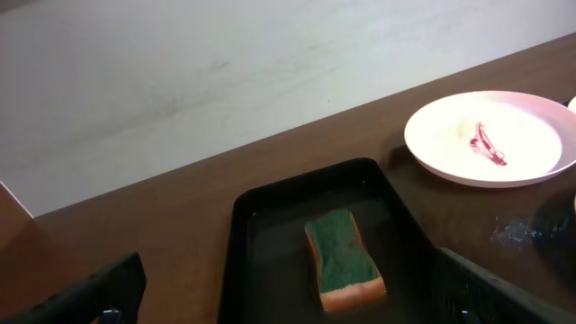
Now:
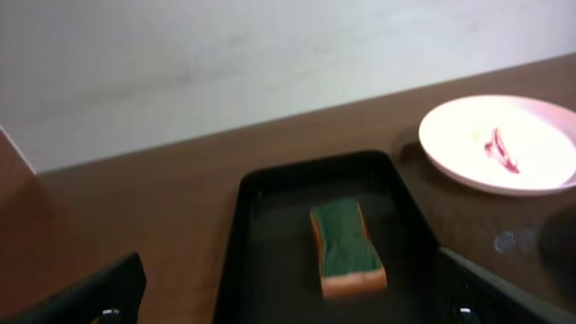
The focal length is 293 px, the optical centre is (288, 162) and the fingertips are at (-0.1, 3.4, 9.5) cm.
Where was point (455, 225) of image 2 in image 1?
[449, 224]
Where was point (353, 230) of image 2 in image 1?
[347, 241]
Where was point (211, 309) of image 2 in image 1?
out of view
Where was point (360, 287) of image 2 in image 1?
[359, 298]
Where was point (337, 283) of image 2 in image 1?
[336, 297]
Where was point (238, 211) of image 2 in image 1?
[232, 235]
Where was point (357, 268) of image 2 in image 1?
[354, 279]
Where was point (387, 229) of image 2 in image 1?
[383, 234]
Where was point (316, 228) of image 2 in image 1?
[311, 242]
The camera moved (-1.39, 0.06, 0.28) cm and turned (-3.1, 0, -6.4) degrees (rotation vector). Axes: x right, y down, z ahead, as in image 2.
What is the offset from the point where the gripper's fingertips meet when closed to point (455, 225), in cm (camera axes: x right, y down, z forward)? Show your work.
In image 1: (449, 224)
Lens distortion: small
With the camera's turn undone = (449, 224) rotated by (3.1, 0, 6.4) degrees = (440, 225)
Disparity in x = 440 − 455 = -15 px
Pixels from centre = 440 − 288 = 152 px
Depth = (focal length × move right − pixels from centre × move ahead) / disparity = (293 × (-1.39) − 152 × 0.28) / (-15) = (-407.27 − 42.56) / (-15) = -449.83 / (-15) = 30.0 cm
Right of the camera ≈ 17.3 cm
Down from the camera ≈ 6.5 cm
From the fingertips = (right, down, depth) − fingertips = (17.3, 6.5, 30.0) − (-0.1, 3.4, 9.5) = (17.4, 3.1, 20.5) cm
Between the fingers? no
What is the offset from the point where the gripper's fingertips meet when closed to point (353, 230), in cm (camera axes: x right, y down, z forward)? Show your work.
In image 1: (347, 241)
Lens distortion: small
With the camera's turn undone = (347, 241) rotated by (3.1, 0, 6.4) degrees = (338, 230)
Disparity in x = 338 − 353 = -15 px
Pixels from centre = 338 − 288 = 50 px
Depth = (focal length × move right − pixels from centre × move ahead) / disparity = (293 × (-1.39) − 50 × 0.28) / (-15) = (-407.27 − 14) / (-15) = -421.27 / (-15) = 28.1 cm
Right of the camera = (x − centre x) × depth / focal length = (353 − 288) × 28.1 / 293 = 6.2 cm
Down from the camera = (y − centre y) × depth / focal length = (230 − 162) × 28.1 / 293 = 6.5 cm
From the fingertips = (right, down, depth) − fingertips = (6.2, 6.5, 28.1) − (-0.1, 3.4, 9.5) = (6.3, 3.1, 18.6) cm
Between the fingers? no
